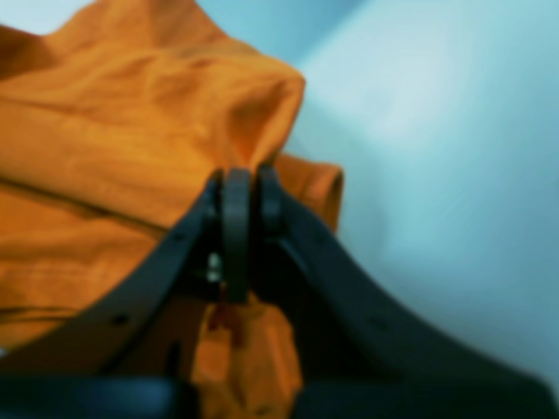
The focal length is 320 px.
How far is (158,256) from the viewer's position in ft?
0.24

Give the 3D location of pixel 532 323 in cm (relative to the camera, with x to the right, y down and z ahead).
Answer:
(11.2, 5.1, 15.2)

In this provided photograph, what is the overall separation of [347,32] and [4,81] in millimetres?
181

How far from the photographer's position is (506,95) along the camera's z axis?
0.508 ft

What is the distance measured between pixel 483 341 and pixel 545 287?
3.6 centimetres

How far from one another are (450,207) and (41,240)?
19.7cm

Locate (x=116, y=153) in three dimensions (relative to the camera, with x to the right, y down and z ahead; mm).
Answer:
(-80, -27, 149)

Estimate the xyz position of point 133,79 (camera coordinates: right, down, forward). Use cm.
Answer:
(-7.3, -6.5, 15.2)

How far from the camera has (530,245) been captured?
153 mm

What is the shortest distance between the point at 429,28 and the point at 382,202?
0.09m

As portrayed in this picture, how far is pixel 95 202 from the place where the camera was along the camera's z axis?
150mm

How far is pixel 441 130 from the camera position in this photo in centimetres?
15.6

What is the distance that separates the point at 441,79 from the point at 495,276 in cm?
9.3

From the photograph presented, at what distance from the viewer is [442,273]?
0.507 feet

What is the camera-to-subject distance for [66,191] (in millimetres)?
151

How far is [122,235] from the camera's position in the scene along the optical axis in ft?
0.48

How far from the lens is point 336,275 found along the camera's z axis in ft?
0.23

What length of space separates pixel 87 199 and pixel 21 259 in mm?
46
